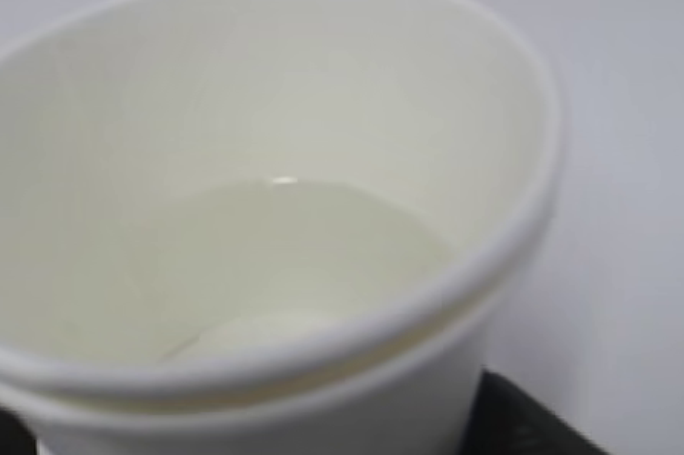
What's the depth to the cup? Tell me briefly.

139 mm from the camera.

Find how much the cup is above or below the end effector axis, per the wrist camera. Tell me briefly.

You need 22 mm up.

